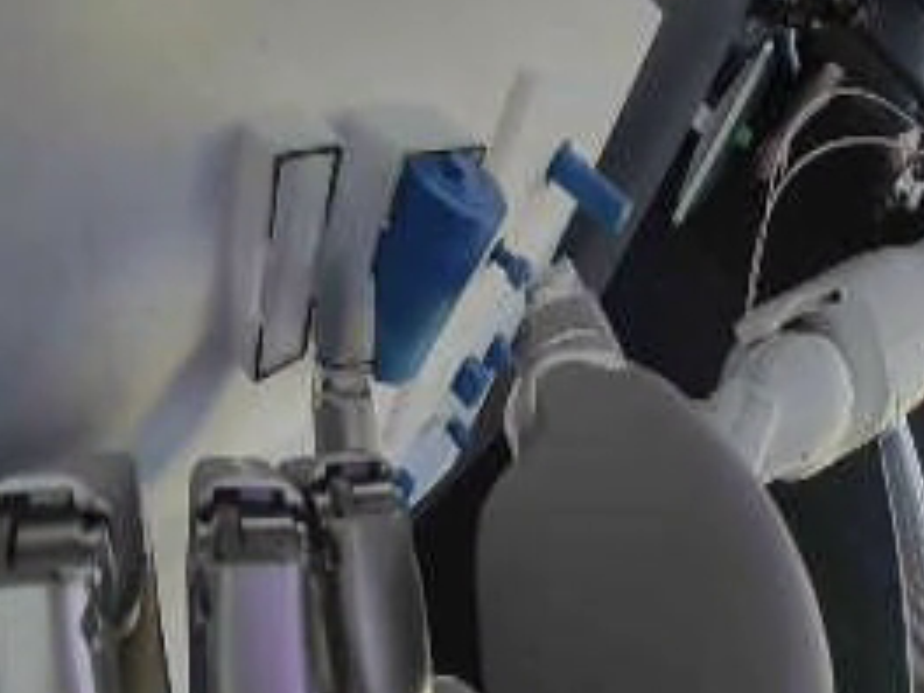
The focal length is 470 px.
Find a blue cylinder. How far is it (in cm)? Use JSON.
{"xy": [446, 211], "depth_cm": 11.4}
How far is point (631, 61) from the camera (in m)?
0.23
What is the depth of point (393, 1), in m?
0.10
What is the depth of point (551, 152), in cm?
21.2
